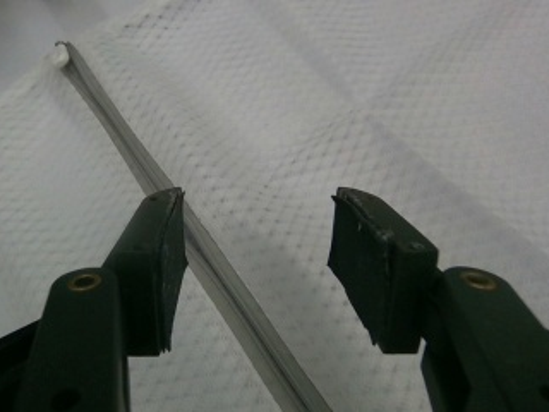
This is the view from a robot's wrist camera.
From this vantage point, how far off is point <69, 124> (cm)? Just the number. 19.7
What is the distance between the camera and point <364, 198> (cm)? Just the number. 9.6
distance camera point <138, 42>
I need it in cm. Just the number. 22.0
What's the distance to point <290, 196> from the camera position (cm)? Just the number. 17.5
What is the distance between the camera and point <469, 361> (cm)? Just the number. 6.0
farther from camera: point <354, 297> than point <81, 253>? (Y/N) N
